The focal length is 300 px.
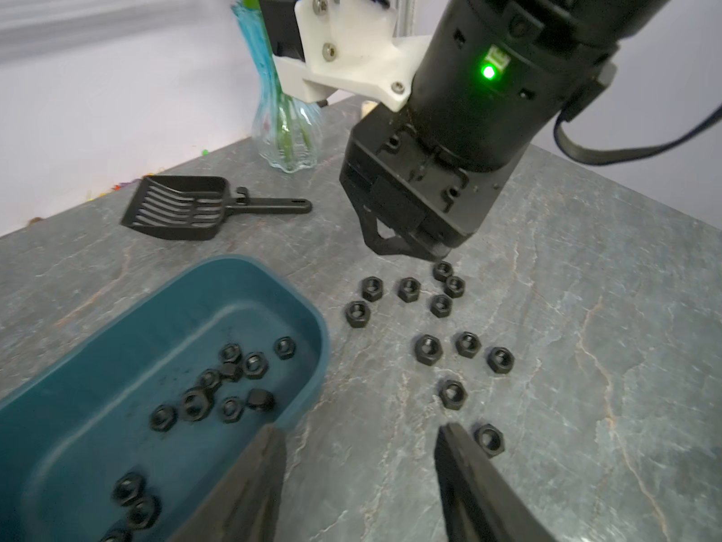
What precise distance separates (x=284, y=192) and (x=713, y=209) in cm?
59.1

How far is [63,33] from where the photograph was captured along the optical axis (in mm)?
356

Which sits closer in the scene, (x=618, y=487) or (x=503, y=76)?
(x=503, y=76)

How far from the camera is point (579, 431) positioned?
26.5 cm

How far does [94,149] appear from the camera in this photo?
1.420ft

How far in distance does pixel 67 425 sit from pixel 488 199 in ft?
1.147

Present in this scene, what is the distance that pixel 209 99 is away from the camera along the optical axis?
0.495 m

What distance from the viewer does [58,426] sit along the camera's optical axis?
240 mm

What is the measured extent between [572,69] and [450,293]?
26.7cm

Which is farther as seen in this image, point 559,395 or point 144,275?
point 144,275

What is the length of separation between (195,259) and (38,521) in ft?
0.796

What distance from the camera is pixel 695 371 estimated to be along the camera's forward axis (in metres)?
0.298

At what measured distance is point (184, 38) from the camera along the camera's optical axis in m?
0.431

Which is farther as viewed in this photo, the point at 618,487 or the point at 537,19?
the point at 618,487

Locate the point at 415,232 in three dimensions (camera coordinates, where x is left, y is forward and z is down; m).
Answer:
(-0.024, 0.135, -0.016)

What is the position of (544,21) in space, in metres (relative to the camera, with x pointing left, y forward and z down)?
(-0.048, 0.080, -0.062)

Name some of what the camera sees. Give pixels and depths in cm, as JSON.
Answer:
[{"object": "small black hexagonal metal nuts", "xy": [196, 402], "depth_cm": 26.2}]

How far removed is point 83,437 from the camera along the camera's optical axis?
252 millimetres
